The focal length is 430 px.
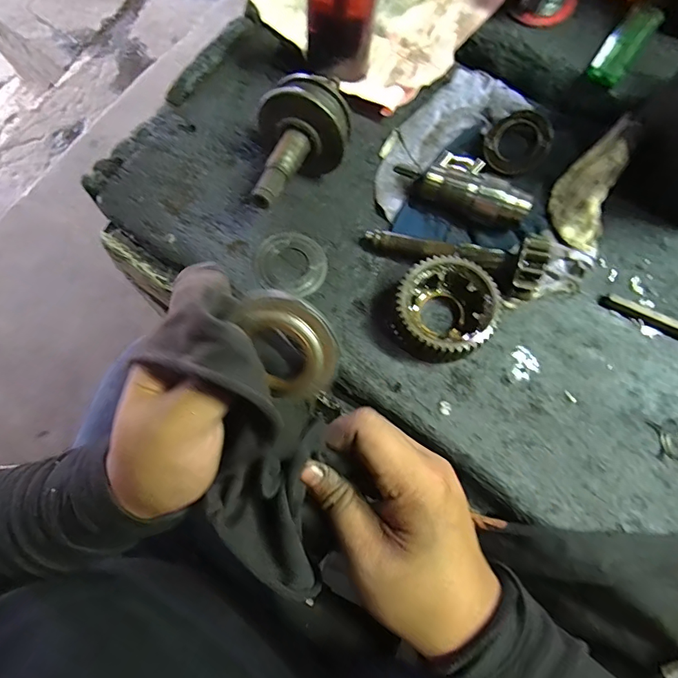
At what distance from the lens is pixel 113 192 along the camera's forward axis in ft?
0.99

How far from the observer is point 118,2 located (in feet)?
5.57

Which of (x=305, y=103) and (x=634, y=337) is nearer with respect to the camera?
(x=305, y=103)

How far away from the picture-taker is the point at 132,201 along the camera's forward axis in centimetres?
30.0

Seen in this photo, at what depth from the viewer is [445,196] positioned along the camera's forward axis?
0.30 m

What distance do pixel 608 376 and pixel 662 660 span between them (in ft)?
0.52

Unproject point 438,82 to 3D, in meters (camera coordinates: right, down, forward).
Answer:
(0.073, -0.195, 0.341)

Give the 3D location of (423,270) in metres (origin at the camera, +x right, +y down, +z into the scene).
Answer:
(0.052, -0.043, 0.283)

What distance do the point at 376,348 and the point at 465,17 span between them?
27.6 cm

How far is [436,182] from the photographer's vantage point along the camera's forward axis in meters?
0.30

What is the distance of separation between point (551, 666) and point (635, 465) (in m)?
0.14

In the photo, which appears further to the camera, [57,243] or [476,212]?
[57,243]

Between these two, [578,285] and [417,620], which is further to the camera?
[578,285]

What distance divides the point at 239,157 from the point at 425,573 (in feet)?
0.97

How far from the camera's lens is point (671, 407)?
295mm

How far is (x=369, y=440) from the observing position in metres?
0.20

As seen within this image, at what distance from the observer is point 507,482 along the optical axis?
0.27 metres

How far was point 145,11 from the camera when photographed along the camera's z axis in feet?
5.66

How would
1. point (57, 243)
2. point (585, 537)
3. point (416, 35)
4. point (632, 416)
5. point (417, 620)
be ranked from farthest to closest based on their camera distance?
1. point (57, 243)
2. point (416, 35)
3. point (632, 416)
4. point (585, 537)
5. point (417, 620)

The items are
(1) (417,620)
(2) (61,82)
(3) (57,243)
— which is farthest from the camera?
(2) (61,82)

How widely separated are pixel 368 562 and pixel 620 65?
38.1 cm

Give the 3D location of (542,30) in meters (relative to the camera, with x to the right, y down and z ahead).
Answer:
(0.155, -0.239, 0.356)

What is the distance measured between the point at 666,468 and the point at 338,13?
353 millimetres
